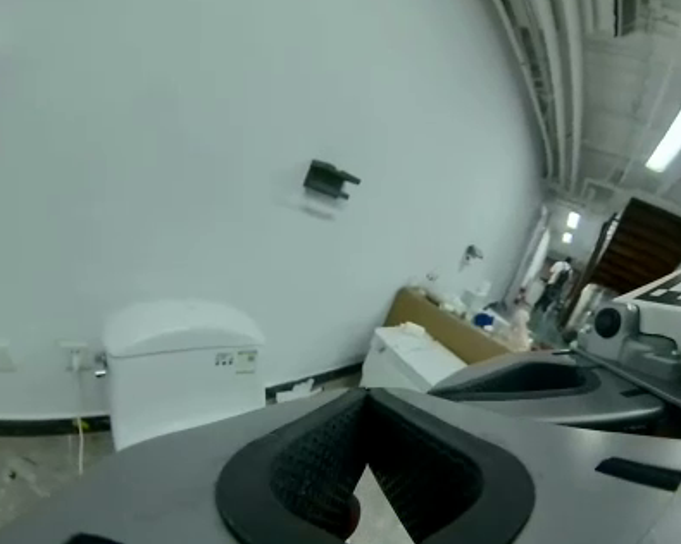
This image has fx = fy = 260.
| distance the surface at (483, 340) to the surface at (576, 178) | 316 cm |
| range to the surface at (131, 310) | 52 cm |
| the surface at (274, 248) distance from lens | 91 cm |
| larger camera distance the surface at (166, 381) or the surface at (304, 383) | The surface at (304, 383) |
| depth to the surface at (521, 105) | 171 cm |
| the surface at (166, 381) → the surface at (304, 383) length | 92 cm |
